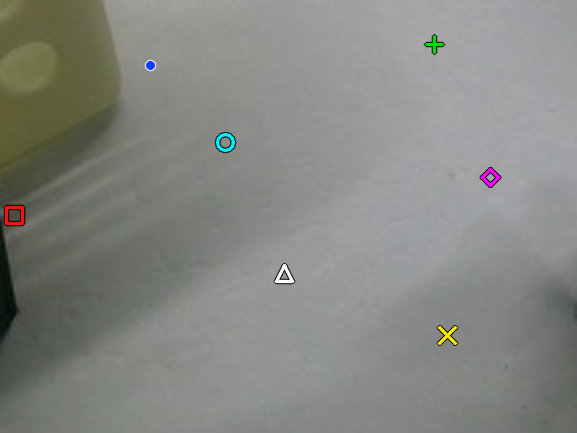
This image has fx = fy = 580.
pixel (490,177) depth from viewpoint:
11 cm
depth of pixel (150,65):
11 cm
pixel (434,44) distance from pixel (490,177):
3 cm
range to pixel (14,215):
10 cm
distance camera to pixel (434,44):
12 cm
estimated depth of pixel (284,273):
10 cm
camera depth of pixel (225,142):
11 cm
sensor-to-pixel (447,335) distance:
10 cm
